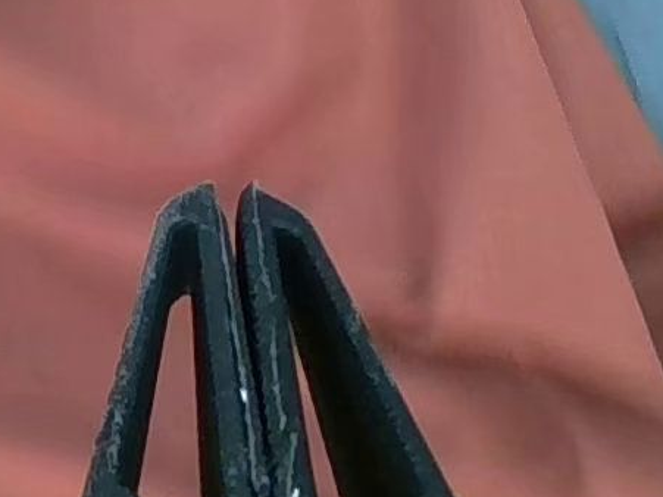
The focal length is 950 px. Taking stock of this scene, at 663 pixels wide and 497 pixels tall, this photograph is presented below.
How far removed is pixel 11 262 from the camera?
0.970 feet

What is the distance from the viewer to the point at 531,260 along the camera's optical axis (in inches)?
10.57

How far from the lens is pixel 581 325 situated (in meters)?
0.272

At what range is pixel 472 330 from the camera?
278 mm

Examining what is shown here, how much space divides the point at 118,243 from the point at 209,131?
4.4cm

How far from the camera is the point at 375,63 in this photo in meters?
0.274

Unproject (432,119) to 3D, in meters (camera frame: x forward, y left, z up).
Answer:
(0.271, -0.026, 0.036)

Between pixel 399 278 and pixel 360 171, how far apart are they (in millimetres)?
33

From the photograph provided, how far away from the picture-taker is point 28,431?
0.991 ft

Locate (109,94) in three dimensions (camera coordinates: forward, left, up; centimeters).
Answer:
(26.9, 6.5, 4.5)

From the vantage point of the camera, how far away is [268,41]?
0.891 ft

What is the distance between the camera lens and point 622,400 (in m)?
0.296

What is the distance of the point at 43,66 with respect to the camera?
26.6 centimetres

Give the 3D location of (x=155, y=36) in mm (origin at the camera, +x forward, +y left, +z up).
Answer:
(269, 52, 62)

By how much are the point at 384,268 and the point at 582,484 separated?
0.324 ft
